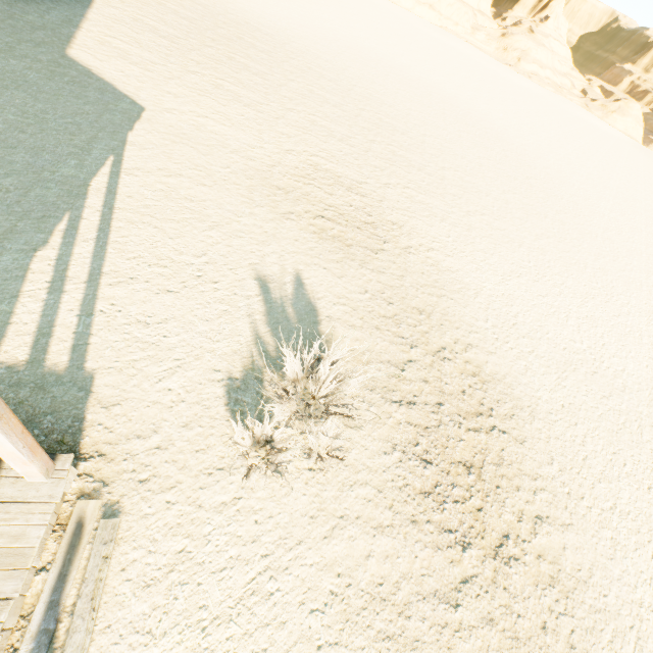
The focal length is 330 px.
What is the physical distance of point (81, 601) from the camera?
3.25 meters

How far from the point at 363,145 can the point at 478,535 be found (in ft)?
45.3

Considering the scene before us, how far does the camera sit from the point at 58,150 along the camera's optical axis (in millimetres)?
7102

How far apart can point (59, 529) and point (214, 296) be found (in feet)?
12.8

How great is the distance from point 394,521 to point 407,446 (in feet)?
4.07

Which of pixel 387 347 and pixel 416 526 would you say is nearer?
pixel 416 526

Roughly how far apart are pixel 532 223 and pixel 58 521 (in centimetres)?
1825

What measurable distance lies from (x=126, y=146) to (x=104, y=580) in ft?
28.9

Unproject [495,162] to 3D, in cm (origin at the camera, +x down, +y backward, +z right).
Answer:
(-973, -1941, 1004)

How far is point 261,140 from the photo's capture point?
10.7 metres

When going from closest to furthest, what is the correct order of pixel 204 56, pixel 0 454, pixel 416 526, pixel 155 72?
pixel 0 454, pixel 416 526, pixel 155 72, pixel 204 56

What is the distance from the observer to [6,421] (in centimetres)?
249

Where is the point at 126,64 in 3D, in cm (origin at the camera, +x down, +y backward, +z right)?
(-849, -1059, -651)

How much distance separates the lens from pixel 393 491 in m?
5.11

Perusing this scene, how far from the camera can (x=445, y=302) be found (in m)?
8.75

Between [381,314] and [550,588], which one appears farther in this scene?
[381,314]

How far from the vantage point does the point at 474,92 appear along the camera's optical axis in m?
33.7

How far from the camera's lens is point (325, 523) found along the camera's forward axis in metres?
4.50

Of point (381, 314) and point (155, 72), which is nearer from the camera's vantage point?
point (381, 314)

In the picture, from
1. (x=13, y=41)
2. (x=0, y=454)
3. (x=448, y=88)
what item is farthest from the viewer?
(x=448, y=88)

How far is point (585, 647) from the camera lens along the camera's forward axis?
15.4 ft

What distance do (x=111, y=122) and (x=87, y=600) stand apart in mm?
9978

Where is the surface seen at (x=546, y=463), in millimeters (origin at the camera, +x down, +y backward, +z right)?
(2753, -6551, 4412)
